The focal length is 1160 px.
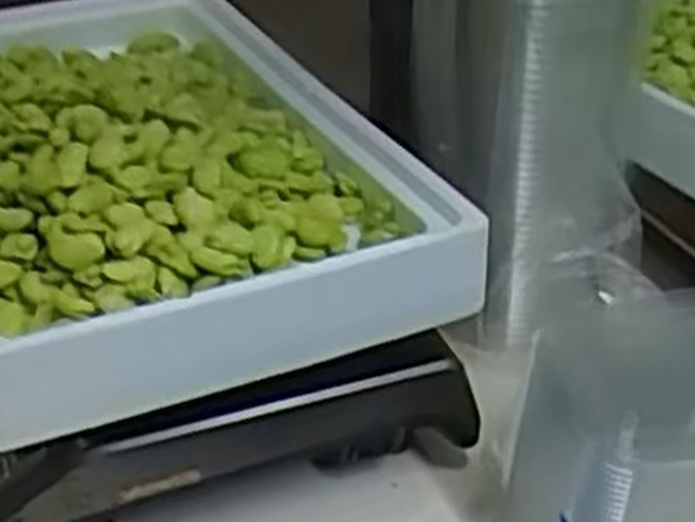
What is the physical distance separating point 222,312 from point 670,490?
24.8 cm

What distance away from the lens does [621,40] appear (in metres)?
0.80

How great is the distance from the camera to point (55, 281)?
0.62m

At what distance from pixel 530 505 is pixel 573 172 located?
0.731 feet

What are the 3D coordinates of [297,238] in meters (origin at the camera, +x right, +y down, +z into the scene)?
(-0.028, -0.013, 0.660)

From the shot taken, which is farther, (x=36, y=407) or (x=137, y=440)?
(x=137, y=440)

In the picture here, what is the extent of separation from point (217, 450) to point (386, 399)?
0.10 m

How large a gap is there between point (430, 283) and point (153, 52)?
39.5 cm

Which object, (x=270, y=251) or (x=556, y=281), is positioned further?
(x=556, y=281)

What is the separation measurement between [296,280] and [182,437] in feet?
0.40

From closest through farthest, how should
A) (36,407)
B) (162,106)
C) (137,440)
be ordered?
(36,407), (137,440), (162,106)

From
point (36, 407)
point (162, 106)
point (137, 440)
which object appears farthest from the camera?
point (162, 106)

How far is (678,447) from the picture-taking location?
1.920ft

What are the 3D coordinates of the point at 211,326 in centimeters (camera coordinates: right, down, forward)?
(-6.7, 3.2, 56.7)

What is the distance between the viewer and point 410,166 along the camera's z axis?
0.70 m

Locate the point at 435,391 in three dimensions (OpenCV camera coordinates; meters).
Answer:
(0.053, 0.078, 0.697)

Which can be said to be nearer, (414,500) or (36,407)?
(36,407)

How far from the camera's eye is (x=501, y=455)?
75.0cm

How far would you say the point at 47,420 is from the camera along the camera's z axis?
1.832 feet

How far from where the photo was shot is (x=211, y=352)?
57.0 cm

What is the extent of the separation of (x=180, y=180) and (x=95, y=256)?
7.3cm

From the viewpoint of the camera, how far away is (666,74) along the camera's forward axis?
85.1 centimetres

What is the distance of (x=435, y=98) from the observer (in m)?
1.06
